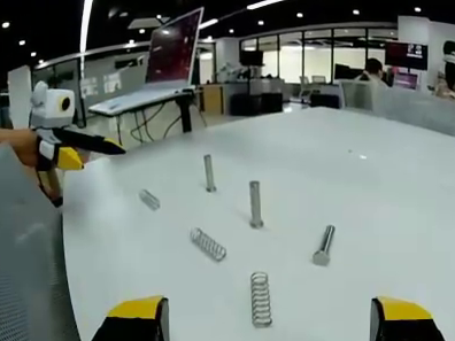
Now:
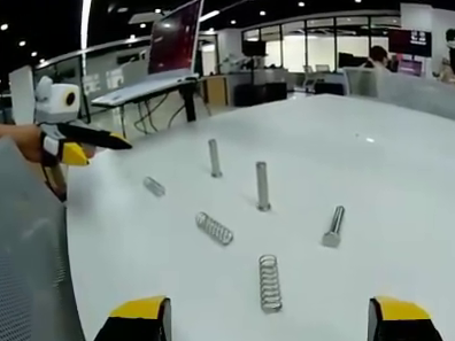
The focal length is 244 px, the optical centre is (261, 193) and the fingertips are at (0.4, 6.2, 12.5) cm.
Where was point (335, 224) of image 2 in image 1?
[325, 243]
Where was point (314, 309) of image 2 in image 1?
[304, 324]
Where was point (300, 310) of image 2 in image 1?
[291, 325]
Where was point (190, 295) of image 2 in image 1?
[185, 308]
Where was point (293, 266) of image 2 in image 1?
[284, 283]
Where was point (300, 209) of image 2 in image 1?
[292, 226]
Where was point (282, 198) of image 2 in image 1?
[275, 213]
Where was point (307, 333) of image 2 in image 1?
out of view
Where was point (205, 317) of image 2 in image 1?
[199, 331]
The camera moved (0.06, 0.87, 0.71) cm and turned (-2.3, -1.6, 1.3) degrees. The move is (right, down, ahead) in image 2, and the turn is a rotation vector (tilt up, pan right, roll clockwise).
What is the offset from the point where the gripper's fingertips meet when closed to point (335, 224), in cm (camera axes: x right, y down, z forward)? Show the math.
Same point in image 1: (325, 243)
Lens distortion: small
Corrected for the turn = (325, 243) rotated by (2.3, 1.6, -1.3) degrees = (333, 232)
Disparity in y = 232 - 224 = 8 px, too small to triangulate
Depth by eye ≈ 24.2 cm
Right of the camera ≈ 7.6 cm
Down from the camera ≈ 3.1 cm
From the fingertips = (right, down, depth) - fingertips = (7.6, 3.1, 24.2) - (0.4, 6.2, 12.5) = (7.2, -3.1, 11.7) cm
Between the fingers? no
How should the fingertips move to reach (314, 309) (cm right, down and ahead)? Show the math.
Same point in image 1: (304, 324)
Lens distortion: too large to triangulate
Depth by eye ≈ 16.6 cm
Right of the camera ≈ 3.9 cm
Down from the camera ≈ 8.7 cm
From the fingertips = (right, down, depth) - fingertips = (3.9, 8.7, 16.6) - (0.4, 6.2, 12.5) = (3.5, 2.5, 4.1) cm
Between the fingers? no
